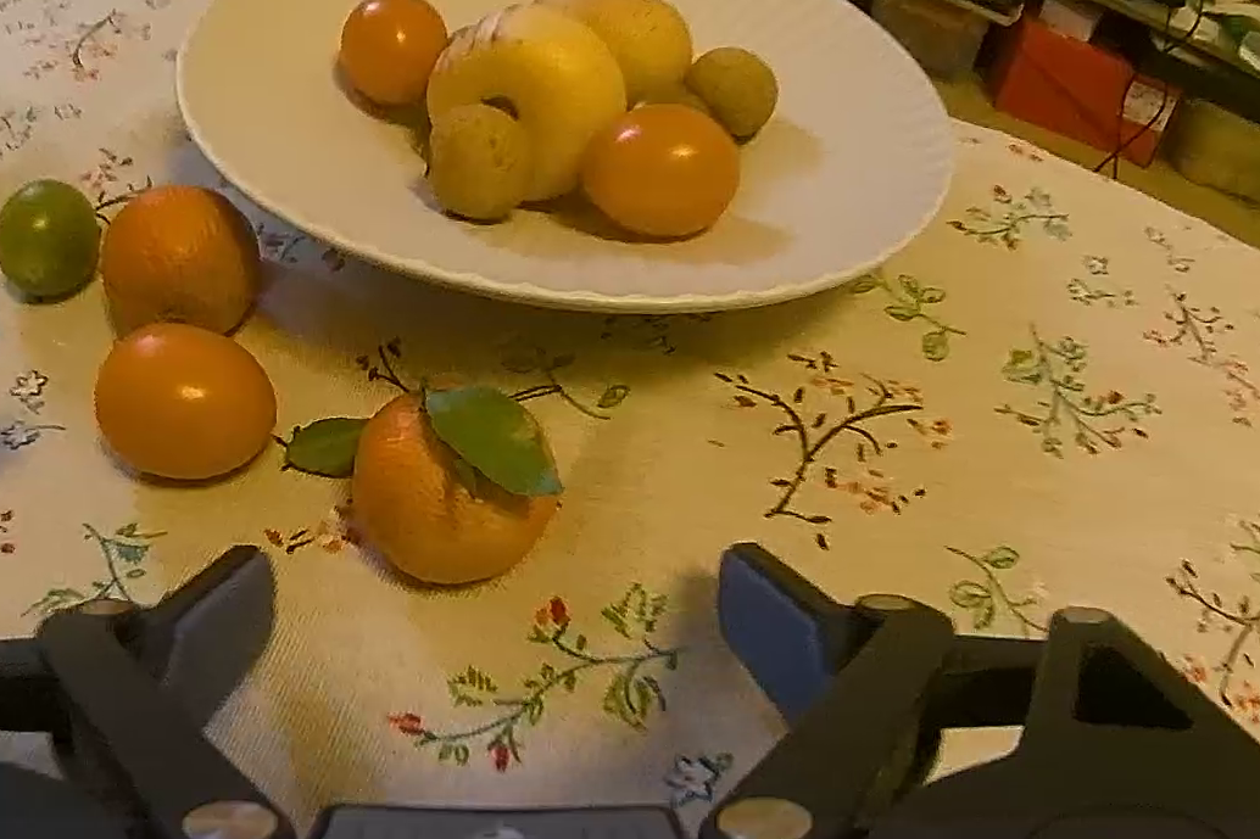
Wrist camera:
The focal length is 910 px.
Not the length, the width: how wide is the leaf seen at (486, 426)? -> 1.4 cm
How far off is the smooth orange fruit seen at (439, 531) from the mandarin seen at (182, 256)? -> 8.6 cm
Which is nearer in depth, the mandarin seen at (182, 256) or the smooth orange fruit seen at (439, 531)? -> the smooth orange fruit
